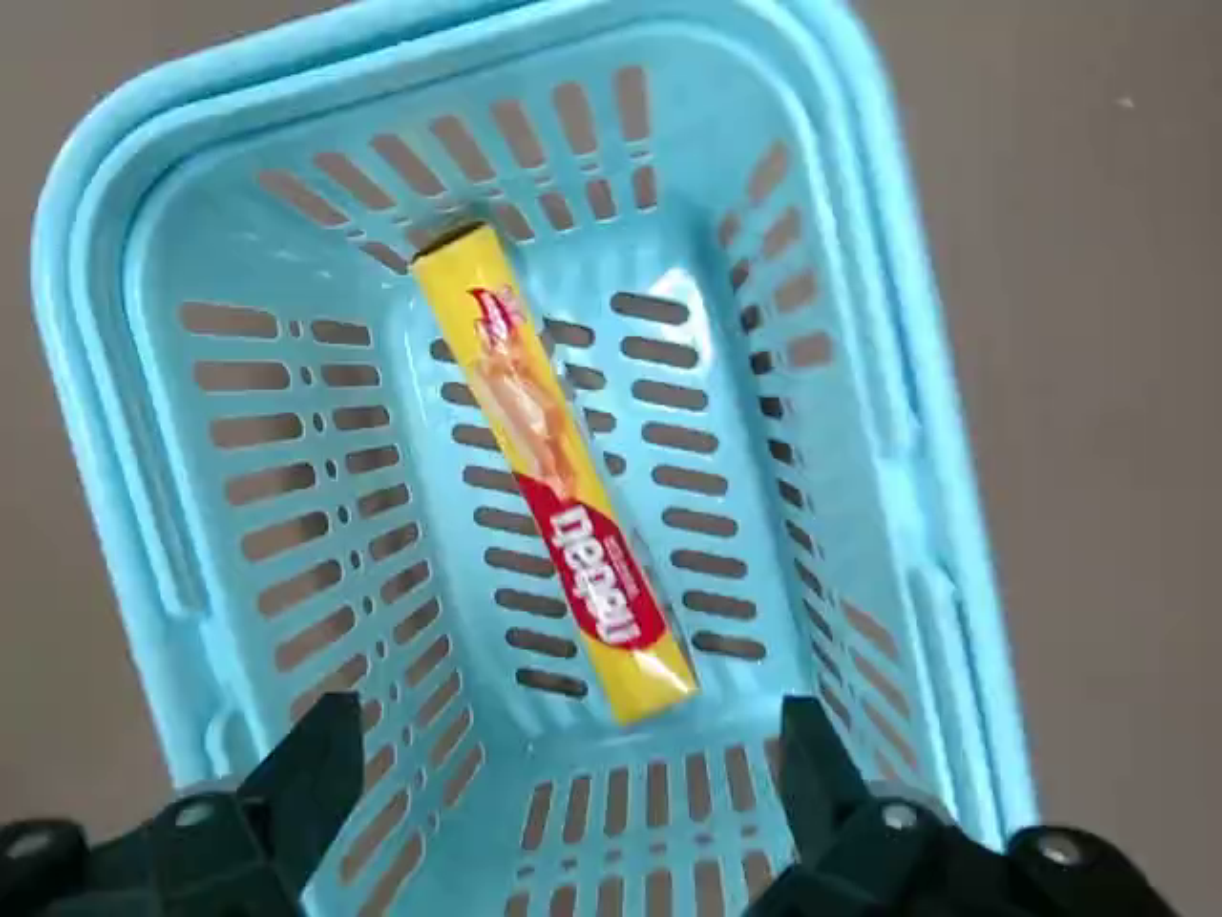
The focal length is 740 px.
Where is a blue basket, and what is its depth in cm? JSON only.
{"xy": [927, 480], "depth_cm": 19.7}
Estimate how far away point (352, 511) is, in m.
0.307
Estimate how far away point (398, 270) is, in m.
0.342
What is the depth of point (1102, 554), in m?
0.366
